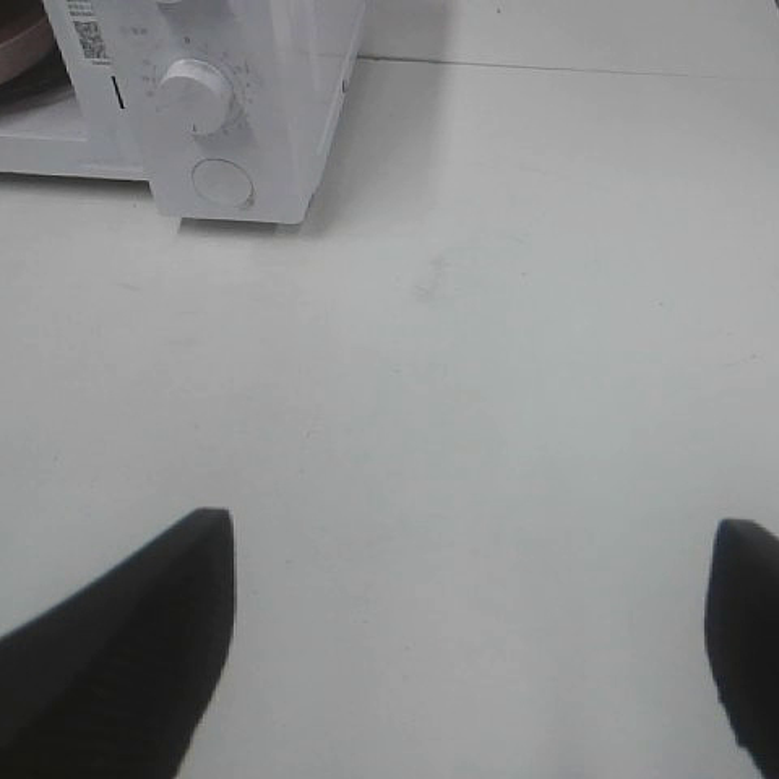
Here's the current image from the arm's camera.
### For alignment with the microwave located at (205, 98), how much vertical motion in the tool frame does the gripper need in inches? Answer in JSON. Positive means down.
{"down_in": -1.8}

